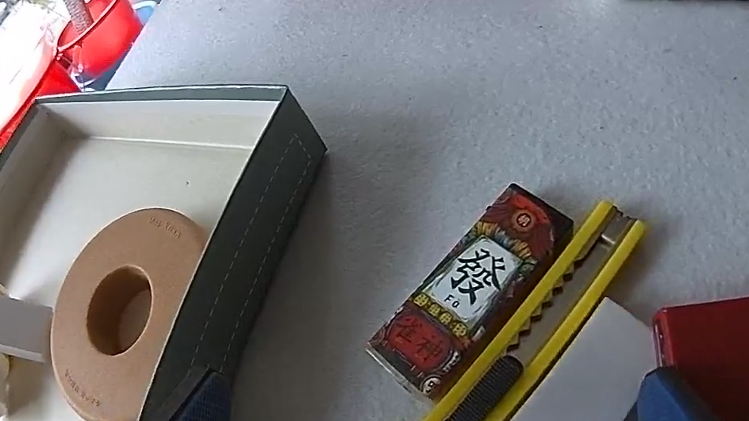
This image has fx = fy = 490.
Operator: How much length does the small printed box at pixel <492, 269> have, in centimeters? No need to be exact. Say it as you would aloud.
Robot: Seven centimetres
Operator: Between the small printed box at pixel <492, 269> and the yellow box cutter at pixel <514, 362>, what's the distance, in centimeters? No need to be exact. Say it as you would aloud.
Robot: Three centimetres
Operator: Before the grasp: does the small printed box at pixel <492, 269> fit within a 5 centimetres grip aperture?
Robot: Yes
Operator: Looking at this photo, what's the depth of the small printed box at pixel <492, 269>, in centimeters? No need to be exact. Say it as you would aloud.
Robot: Fourteen centimetres
